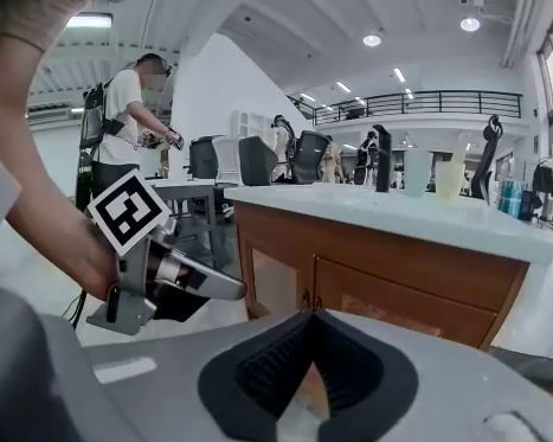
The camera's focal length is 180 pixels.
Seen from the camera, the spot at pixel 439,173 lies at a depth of 13in.
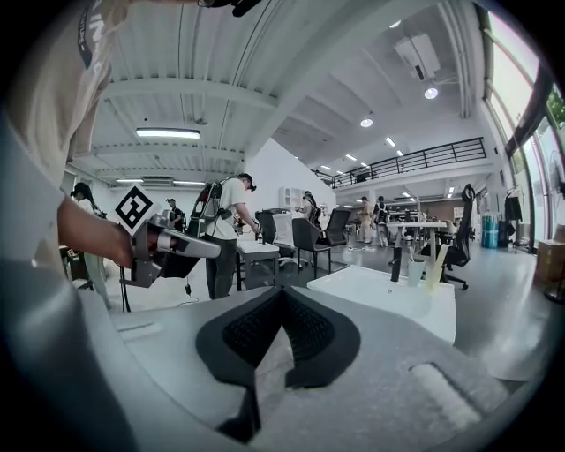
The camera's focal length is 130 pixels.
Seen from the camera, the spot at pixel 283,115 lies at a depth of 63in.
